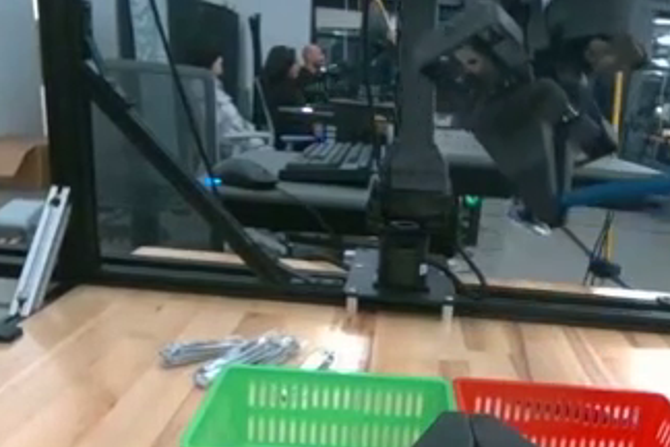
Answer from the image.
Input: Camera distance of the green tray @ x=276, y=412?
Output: 17.8 inches
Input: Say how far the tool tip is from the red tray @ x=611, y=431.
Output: 15.2 inches
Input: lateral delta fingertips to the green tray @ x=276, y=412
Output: left by 4.1 inches
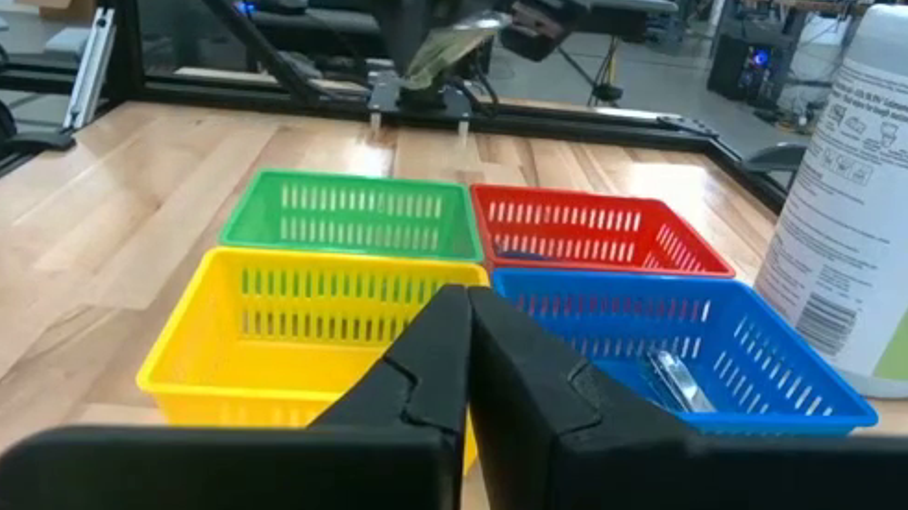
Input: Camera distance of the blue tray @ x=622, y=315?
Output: 13.7 inches
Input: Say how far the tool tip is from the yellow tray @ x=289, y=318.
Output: 9.9 inches
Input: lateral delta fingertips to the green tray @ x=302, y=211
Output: left by 3.8 inches
